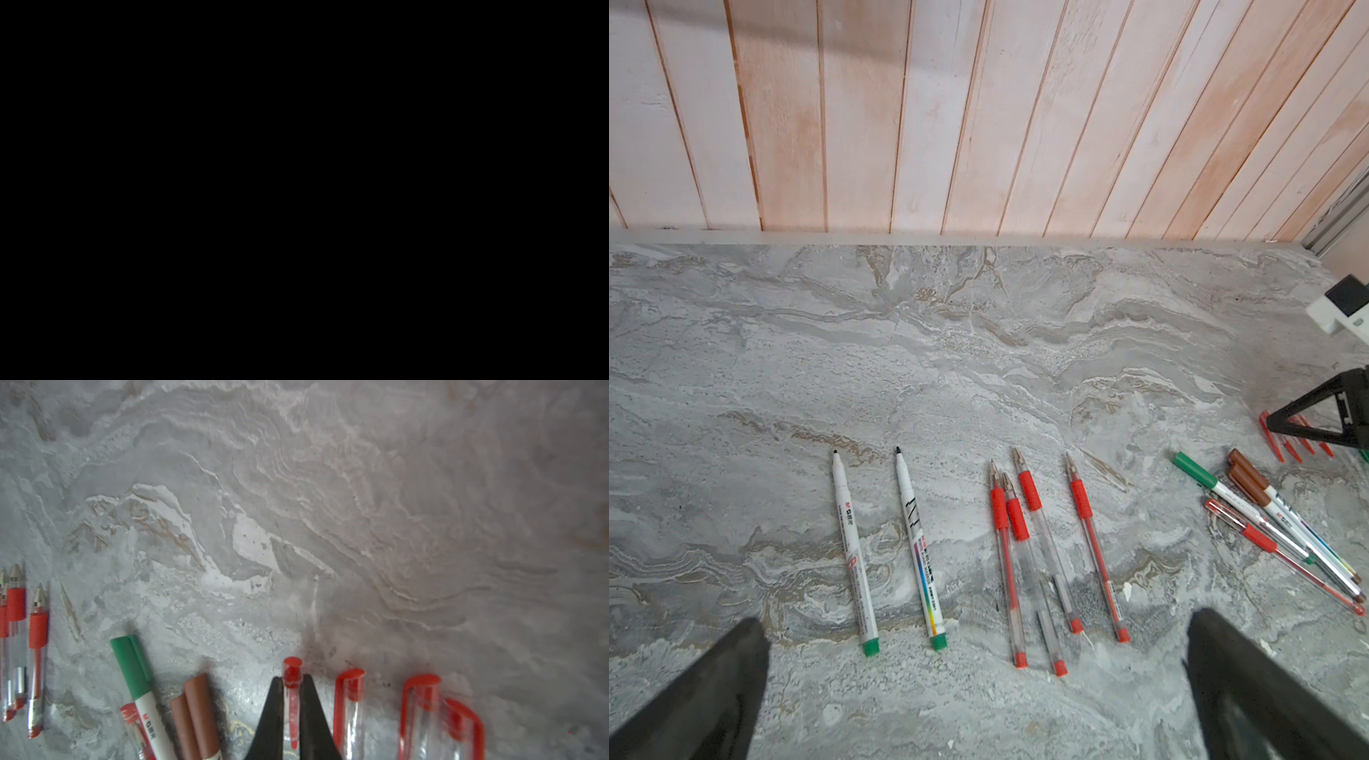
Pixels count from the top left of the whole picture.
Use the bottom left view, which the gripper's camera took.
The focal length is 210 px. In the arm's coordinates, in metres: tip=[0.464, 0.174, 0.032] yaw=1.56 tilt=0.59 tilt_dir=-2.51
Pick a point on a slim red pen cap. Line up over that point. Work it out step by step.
Slim red pen cap: pixel (292, 669)
Where the gripper would land: (298, 671)
Error right in the image ≈ 0.003 m
Error up in the image ≈ 0.009 m
Image right, in the arm's axes = (cos(yaw), sin(yaw)) = (cos(1.56), sin(1.56)) = (0.011, 1.000)
Image up, in the arm's axes = (-sin(yaw), cos(yaw)) = (-1.000, 0.011)
Move = error right × image right + error up × image up = 0.003 × (0.011, 1.000) + 0.009 × (-1.000, 0.011) = (-0.009, 0.003) m
Goal = tip + move = (0.464, 0.174) + (-0.009, 0.003) = (0.455, 0.177) m
Length of the move = √((-0.009)² + 0.003²) = 0.009 m
Lined up before moving (within 0.02 m)? 0.009 < 0.02, so yes
